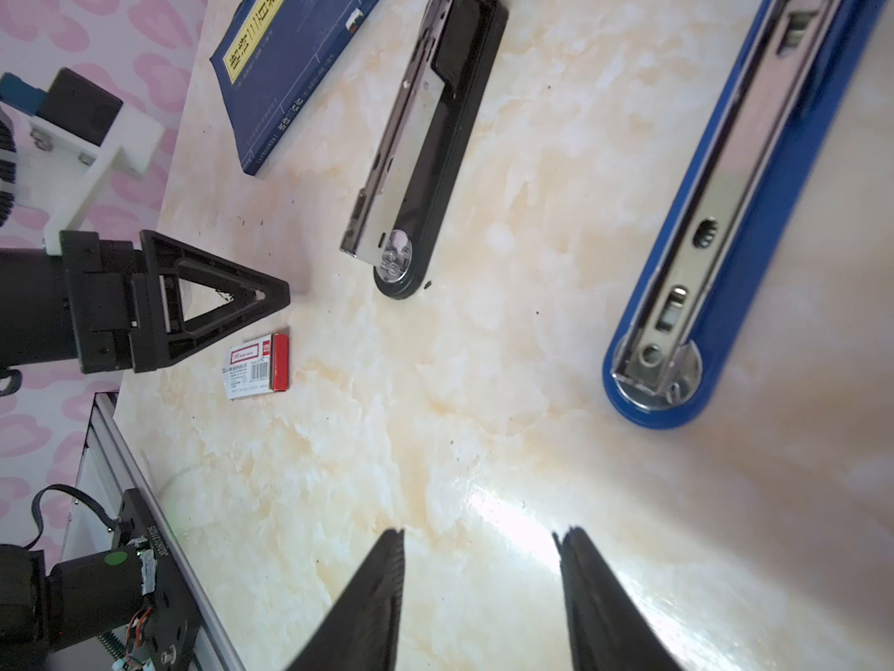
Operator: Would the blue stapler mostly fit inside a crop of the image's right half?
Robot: Yes.
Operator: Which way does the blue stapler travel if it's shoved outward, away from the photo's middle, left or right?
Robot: Right.
